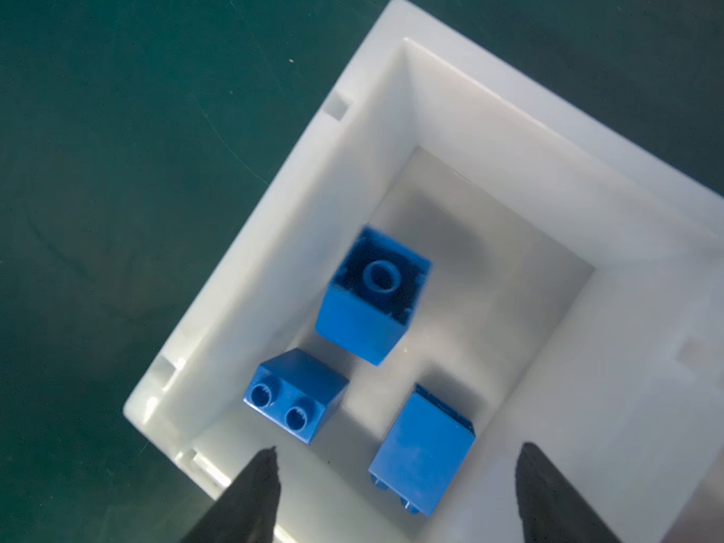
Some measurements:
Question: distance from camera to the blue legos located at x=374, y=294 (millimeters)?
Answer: 141

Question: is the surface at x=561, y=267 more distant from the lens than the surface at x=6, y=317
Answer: No

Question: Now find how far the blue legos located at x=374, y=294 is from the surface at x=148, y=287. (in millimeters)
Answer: 134

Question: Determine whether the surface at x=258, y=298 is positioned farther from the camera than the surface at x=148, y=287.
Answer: No

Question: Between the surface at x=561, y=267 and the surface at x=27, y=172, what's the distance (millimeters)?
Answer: 295

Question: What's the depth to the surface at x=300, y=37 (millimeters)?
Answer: 192

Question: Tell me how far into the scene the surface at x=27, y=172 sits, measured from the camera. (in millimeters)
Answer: 221

